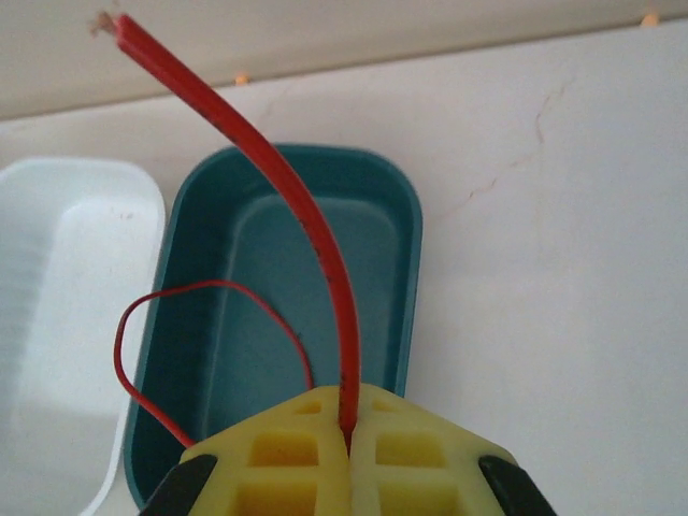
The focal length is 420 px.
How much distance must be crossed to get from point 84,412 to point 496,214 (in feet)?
1.157

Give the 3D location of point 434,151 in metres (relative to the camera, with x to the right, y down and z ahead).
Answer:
(0.071, -0.081, 0.321)

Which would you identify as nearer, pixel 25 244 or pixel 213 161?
pixel 213 161

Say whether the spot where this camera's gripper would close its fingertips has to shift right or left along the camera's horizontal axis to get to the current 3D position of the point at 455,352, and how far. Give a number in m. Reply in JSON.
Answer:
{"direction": "right", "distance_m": 0.077}

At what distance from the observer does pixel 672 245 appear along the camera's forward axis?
27.8 cm

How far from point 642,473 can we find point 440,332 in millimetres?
147

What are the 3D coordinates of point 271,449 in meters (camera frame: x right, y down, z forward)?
(-0.012, 0.033, 0.073)

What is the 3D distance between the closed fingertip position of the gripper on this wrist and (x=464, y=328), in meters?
0.217

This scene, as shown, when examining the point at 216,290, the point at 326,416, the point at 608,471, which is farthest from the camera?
the point at 216,290

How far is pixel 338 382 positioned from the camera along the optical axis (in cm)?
30.1

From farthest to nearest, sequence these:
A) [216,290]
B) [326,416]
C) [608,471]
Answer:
[216,290] → [608,471] → [326,416]

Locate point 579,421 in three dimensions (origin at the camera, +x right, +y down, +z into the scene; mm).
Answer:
(154, 106, 270)

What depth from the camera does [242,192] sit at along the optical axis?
12.59 inches

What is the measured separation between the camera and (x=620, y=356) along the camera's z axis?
0.272m

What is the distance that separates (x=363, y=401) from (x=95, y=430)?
1.096ft

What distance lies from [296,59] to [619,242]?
0.940ft

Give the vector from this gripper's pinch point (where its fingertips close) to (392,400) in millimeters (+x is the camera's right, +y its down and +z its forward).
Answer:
(9, -6, -11)

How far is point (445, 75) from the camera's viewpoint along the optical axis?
1.084ft

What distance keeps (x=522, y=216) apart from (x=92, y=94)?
39.4cm

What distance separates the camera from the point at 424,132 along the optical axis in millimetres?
325

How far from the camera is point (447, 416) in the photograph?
0.285 metres

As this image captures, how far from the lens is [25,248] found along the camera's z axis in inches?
13.63

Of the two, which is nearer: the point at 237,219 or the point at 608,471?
the point at 608,471

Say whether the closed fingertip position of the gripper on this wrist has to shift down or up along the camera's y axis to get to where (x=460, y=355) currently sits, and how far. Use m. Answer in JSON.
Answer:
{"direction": "down", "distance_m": 0.033}

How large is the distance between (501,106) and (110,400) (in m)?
0.379

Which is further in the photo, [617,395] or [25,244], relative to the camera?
[25,244]

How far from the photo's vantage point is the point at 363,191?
30.6cm
